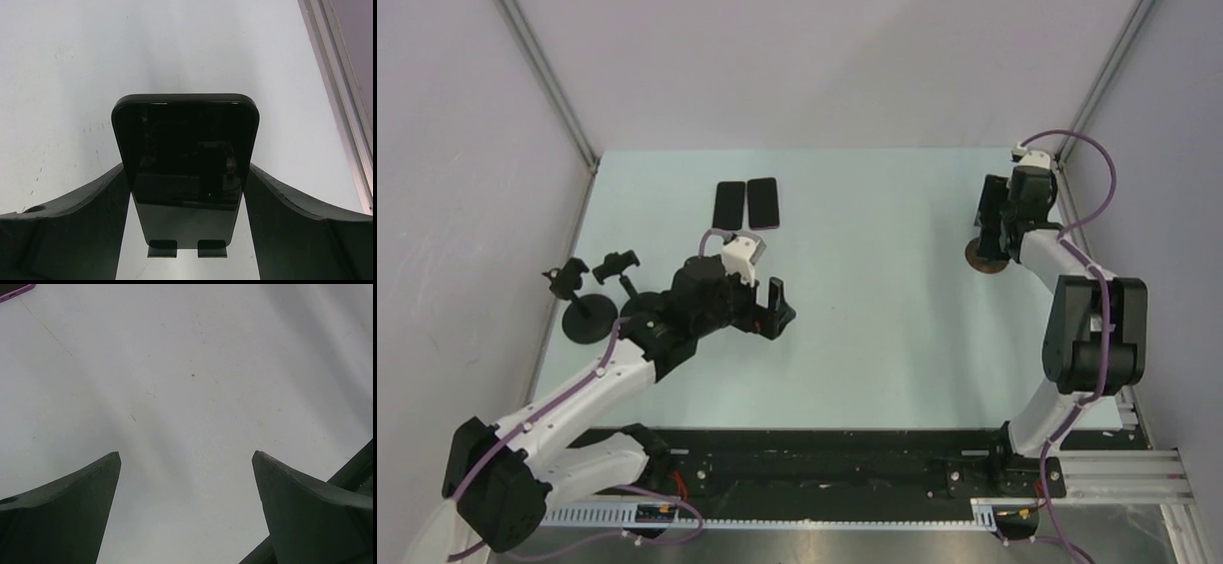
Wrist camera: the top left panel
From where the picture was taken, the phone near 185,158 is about 5 in away.
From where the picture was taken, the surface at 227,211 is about 6 in away.
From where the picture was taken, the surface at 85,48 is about 11 in away.
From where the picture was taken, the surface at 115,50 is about 11 in away.
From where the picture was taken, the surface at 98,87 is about 10 in away.
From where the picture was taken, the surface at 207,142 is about 5 in away.
